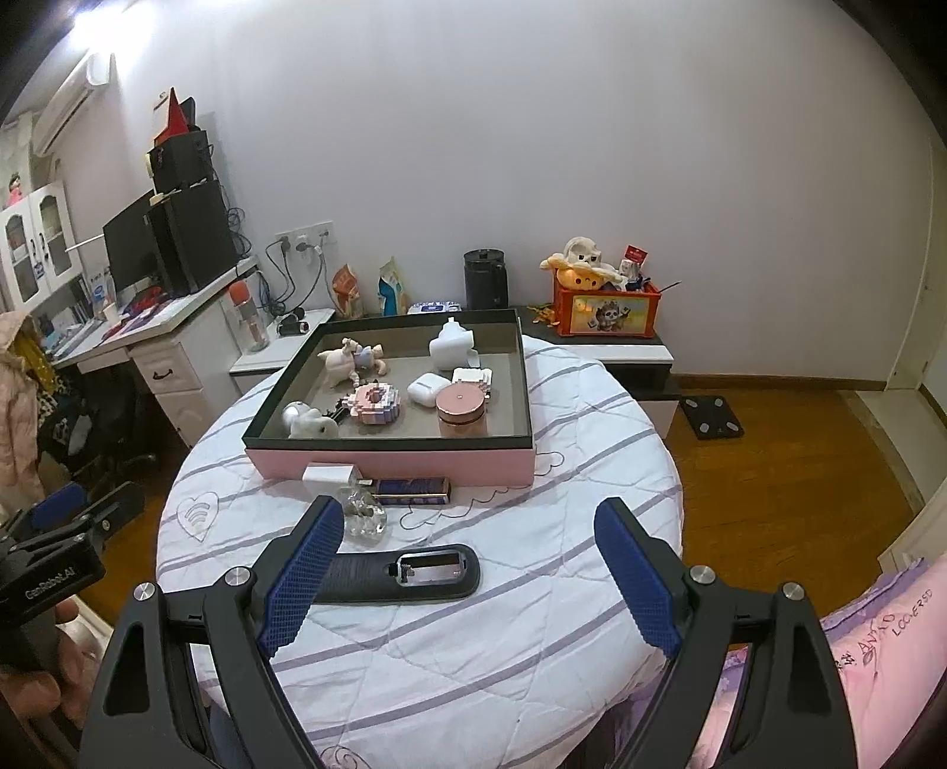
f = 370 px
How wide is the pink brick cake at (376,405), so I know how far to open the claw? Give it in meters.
0.057

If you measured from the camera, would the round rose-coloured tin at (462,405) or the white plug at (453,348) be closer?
round rose-coloured tin

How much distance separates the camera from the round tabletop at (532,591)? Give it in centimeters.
23.9

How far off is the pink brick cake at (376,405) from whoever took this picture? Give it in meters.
0.377

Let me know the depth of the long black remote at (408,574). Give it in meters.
0.252

